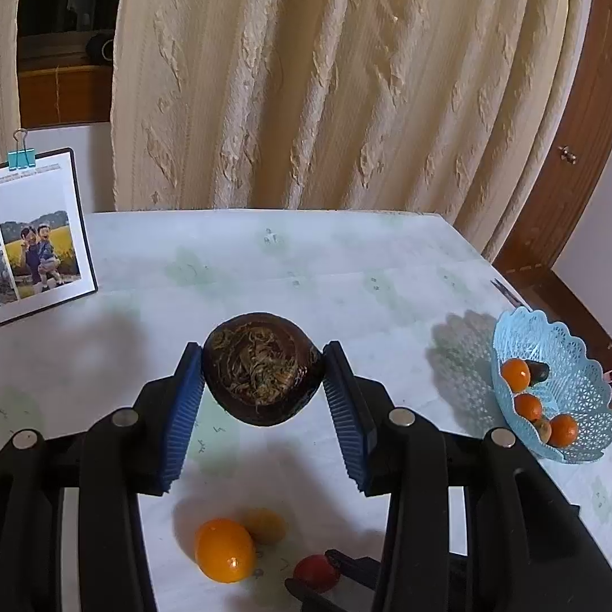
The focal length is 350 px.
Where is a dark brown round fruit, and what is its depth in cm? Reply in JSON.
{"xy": [262, 367], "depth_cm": 10.9}
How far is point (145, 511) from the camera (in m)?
0.179
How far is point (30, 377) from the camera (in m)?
0.235
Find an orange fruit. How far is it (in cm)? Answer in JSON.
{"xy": [224, 546], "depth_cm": 14.9}
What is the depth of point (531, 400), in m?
0.253
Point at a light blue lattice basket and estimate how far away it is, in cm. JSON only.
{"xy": [523, 336], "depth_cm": 34.4}
